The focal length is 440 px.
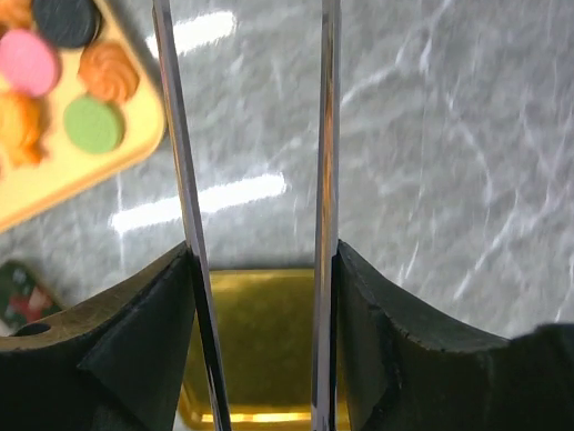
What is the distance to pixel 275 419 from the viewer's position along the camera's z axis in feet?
1.397

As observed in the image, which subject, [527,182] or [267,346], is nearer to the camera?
[527,182]

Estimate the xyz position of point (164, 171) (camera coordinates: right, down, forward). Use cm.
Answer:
(-9.3, -3.4, 33.1)

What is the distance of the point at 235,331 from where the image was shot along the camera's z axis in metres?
0.388

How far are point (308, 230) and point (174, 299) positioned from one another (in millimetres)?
226

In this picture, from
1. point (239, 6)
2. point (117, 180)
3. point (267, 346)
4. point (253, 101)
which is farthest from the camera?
point (267, 346)

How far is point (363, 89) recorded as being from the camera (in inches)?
11.26

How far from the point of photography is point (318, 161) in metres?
0.312

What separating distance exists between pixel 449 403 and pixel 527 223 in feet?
0.991

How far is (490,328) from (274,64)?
26.4 centimetres

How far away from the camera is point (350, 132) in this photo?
30.0 cm

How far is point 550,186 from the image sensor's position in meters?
0.299

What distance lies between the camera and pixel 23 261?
0.387 m

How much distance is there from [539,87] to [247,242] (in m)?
0.229

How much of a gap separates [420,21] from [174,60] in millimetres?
160

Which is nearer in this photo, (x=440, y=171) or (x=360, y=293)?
(x=360, y=293)

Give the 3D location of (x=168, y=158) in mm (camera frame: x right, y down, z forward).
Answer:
(-90, -43, 325)

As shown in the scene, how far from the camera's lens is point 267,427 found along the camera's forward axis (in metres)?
0.426

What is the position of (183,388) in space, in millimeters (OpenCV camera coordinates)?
(-100, 166, 424)

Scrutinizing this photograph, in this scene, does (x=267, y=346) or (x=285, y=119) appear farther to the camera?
(x=267, y=346)

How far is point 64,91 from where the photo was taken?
0.309 m

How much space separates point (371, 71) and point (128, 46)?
0.160 meters

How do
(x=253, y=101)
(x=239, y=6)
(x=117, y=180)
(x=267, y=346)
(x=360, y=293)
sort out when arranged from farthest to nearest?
(x=267, y=346) → (x=117, y=180) → (x=253, y=101) → (x=239, y=6) → (x=360, y=293)
